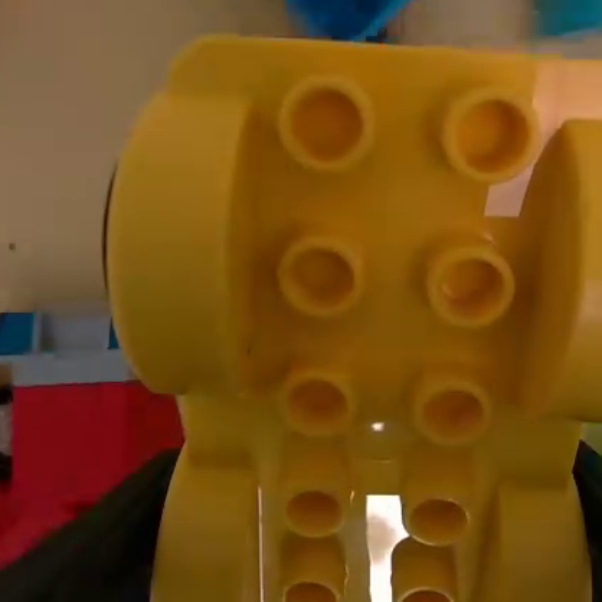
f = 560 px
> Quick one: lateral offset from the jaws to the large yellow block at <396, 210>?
0.3 centimeters right
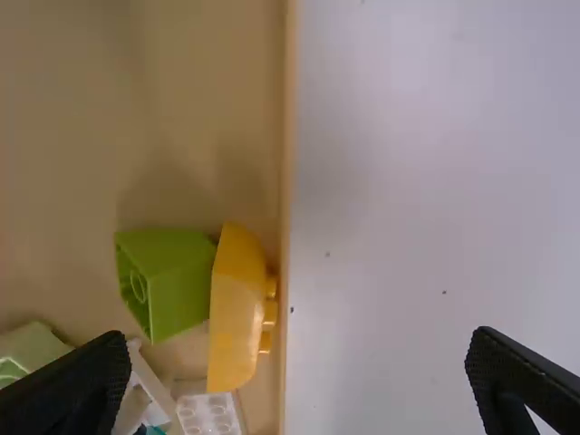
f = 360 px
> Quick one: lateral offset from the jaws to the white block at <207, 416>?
5.0 centimeters left
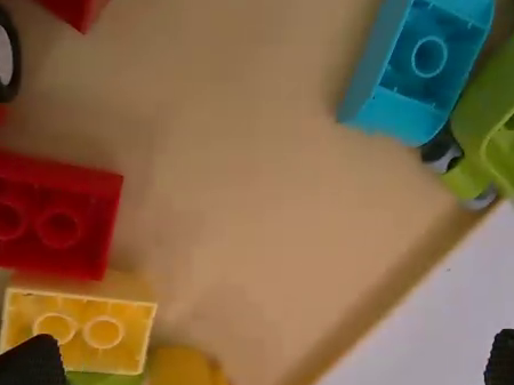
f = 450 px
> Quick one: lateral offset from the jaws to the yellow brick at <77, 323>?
7.1 centimeters left
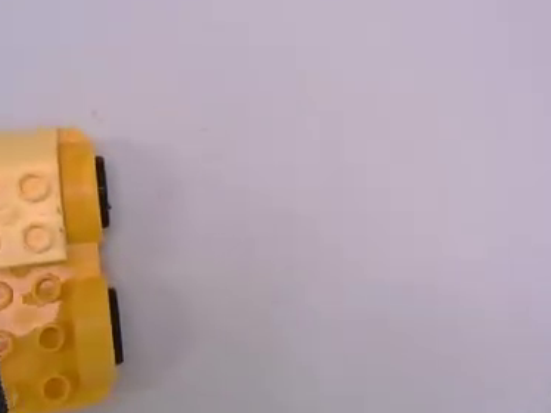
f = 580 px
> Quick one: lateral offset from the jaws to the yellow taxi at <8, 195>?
8.4 centimeters left
